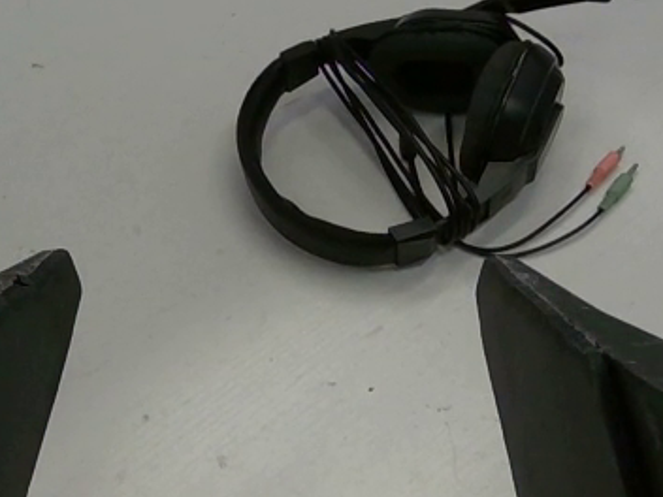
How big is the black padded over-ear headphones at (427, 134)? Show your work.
Physical size ≈ 18.4 cm
Edges: (246, 178), (559, 103)
Size in pixels = √((559 - 246)² + (178 - 103)²) = 322 px
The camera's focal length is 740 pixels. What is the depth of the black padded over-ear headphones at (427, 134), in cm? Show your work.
Distance from the camera = focal length × physical size / size in pixels = 740 × 18.4 / 322 = 42.3 cm
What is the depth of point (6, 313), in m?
0.118
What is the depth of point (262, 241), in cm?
43.4
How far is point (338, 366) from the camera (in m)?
0.382
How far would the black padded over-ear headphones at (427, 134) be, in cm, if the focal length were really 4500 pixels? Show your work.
Distance from the camera = focal length × physical size / size in pixels = 4500 × 18.4 / 322 = 257.1 cm
